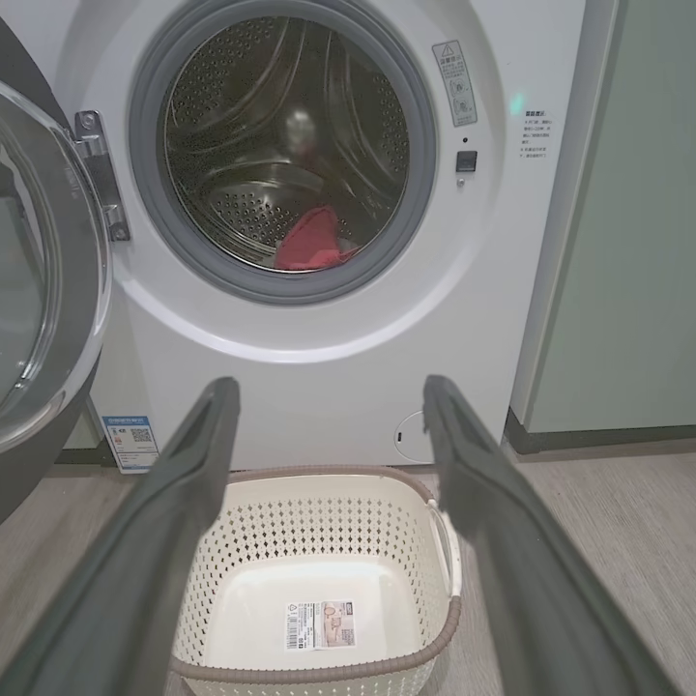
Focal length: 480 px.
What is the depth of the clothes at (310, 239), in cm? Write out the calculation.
True span: about 9.3 cm
Edges: (280, 246), (337, 234)
Span in pixels = sqrt((337 - 280)^2 + (246 - 234)^2) = 58 px
Depth = focal length * true span / span in pixels = 480 * 9.3 / 58 = 77.0 cm
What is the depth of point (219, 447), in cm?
9.1
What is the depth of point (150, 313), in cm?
60.1
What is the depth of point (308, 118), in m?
0.803
